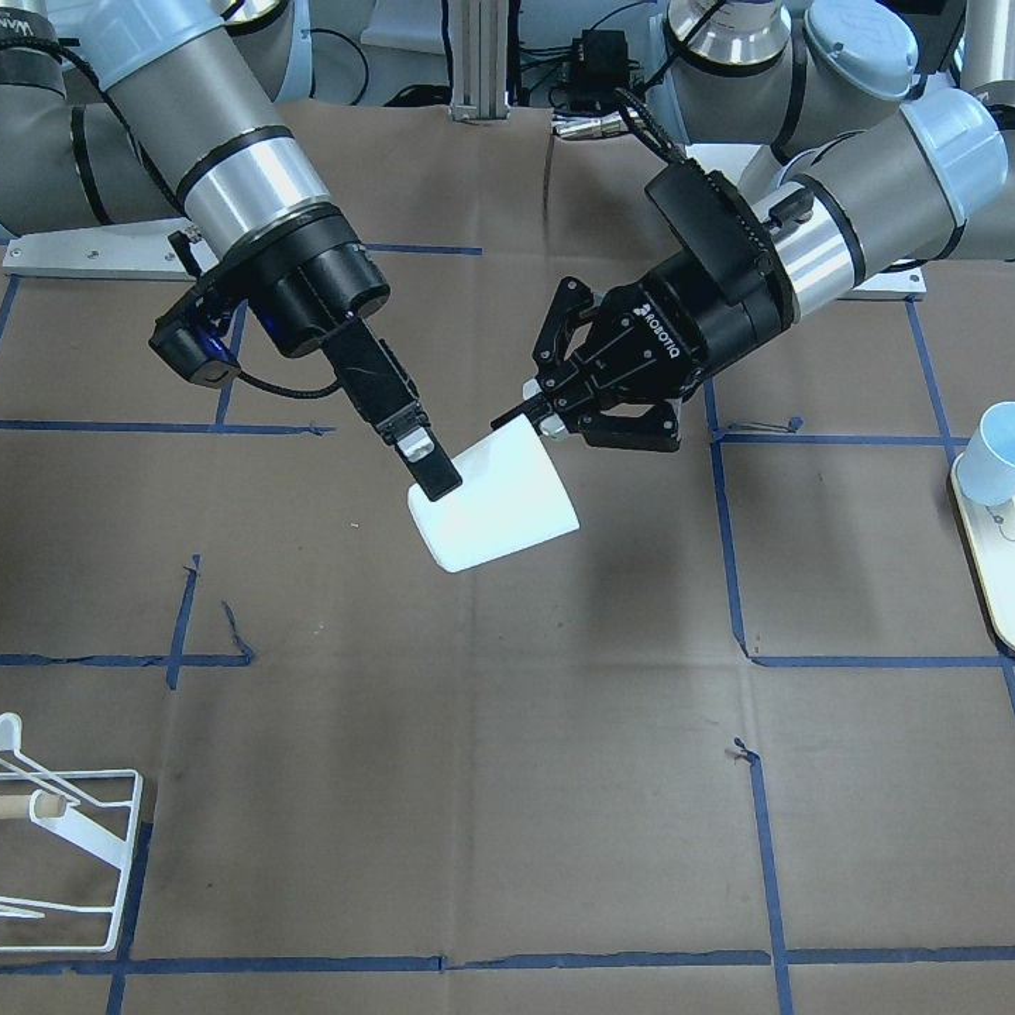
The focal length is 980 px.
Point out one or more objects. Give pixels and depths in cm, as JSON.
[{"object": "aluminium frame post", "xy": [481, 30], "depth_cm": 109.4}]
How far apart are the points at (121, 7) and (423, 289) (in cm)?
54.0
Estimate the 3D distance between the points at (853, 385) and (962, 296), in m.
0.189
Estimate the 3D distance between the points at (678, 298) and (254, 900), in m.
0.546
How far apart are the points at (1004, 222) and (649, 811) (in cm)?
51.2
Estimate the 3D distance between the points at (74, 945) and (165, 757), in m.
0.146
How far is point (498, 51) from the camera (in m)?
1.113
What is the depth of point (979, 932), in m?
0.762
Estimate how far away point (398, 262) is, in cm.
107.8
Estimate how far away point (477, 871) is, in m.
0.766
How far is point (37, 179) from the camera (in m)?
0.612
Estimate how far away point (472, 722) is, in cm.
82.7
